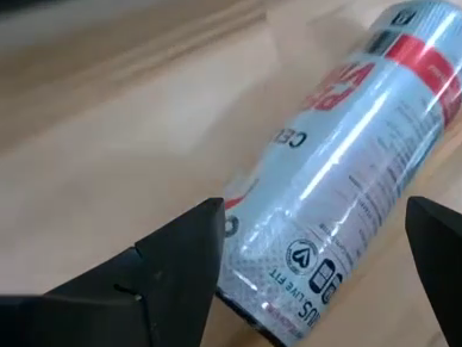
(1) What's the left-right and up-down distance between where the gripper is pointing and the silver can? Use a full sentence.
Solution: Aligning the claw with the silver can in the gripper's frame takes 0.6 inches right and 0.3 inches up.
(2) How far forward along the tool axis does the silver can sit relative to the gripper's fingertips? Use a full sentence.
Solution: Projected onto the approach axis, the distance from the fingertips to the silver can comes to 1.0 inches.
